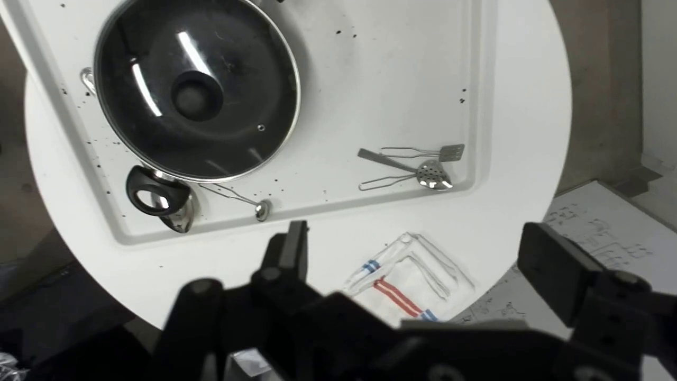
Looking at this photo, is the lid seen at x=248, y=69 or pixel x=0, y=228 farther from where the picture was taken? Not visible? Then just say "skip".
pixel x=0, y=228
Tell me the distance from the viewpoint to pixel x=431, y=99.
approx. 59.5 centimeters
